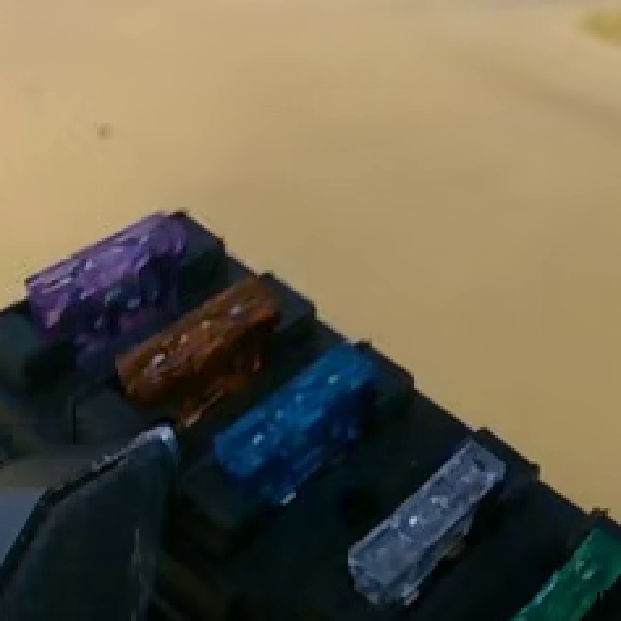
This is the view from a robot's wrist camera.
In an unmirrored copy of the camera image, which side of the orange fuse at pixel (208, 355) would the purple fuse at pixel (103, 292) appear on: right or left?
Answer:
Left.
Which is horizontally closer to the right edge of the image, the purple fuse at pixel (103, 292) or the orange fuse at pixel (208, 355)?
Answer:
The orange fuse.
